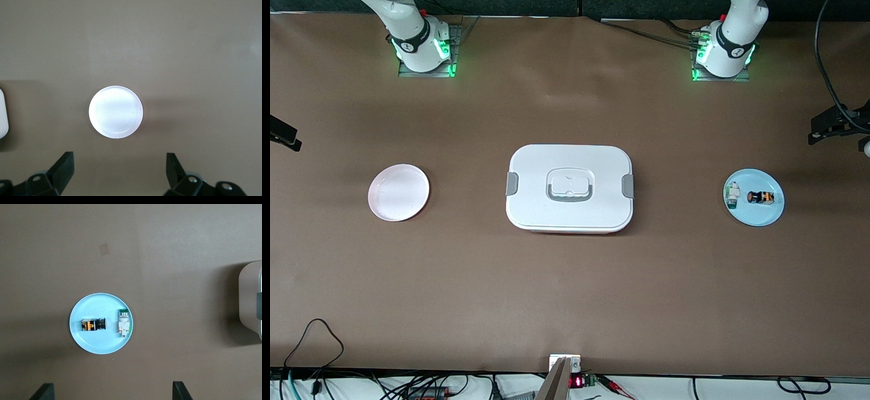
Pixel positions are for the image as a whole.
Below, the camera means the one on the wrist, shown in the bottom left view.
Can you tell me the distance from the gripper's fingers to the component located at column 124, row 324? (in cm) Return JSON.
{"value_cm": 40.5}
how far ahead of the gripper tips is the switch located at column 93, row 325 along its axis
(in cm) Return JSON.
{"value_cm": 40.1}
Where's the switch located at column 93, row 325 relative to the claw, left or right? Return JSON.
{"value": "left"}
